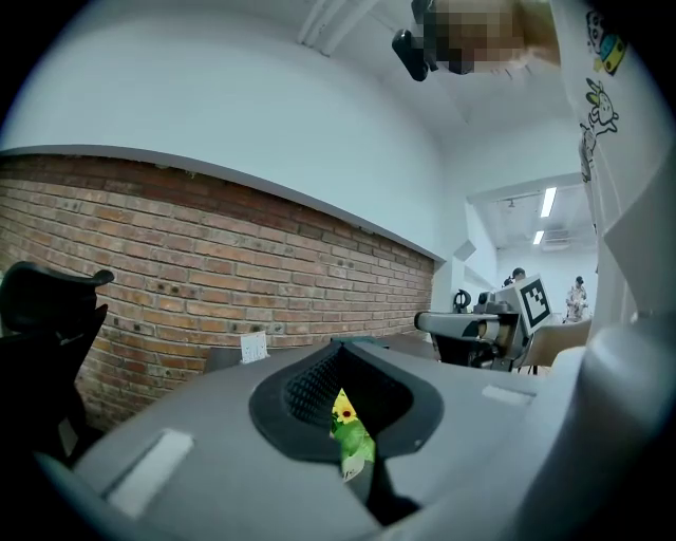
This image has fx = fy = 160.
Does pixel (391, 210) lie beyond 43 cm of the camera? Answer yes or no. Yes
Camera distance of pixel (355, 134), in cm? 76.0
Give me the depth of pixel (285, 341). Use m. 0.666
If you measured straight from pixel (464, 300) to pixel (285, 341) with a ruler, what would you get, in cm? 156.8
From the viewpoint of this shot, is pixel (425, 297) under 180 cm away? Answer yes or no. Yes
